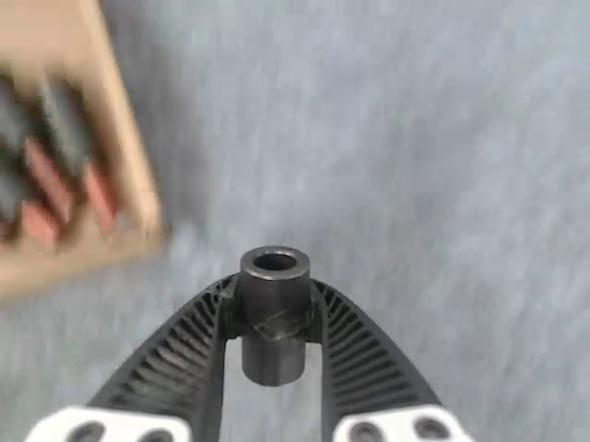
1. How far is the blk sleeve at (273, 345) away from the surface at (360, 115) in cm? Answer in a sentence.
The blk sleeve at (273, 345) and the surface at (360, 115) are 13.8 centimeters apart.
2. Let me know the depth of the blk sleeve at (273, 345). [cm] Answer in a sentence.
Measured from the camera, the blk sleeve at (273, 345) is 11.1 centimeters away.
3. How far from the camera would you say the surface at (483, 351) is in cm? Answer in a sentence.
Relative to the camera, the surface at (483, 351) sits at a depth of 18.8 centimeters.
4. Which of these is closer to the viewer: the surface at (360, 115) or the surface at (213, 357)? Answer in a sentence.
Comparing the surface at (360, 115) with the surface at (213, 357), the nearer to the camera is the surface at (213, 357).
5. Camera distance of the surface at (83, 242) in cm? Answer in a sentence.
The distance between the lens and the surface at (83, 242) is 18.0 centimeters.
6. How far away does the surface at (172, 120) sit from the point where this was shot in cm? Answer in a sentence.
From the lens, the surface at (172, 120) is about 20.0 centimeters away.
7. Camera-to-surface at (429, 353) range in cm? Answer in a sentence.
Relative to the camera, the surface at (429, 353) sits at a depth of 18.5 centimeters.
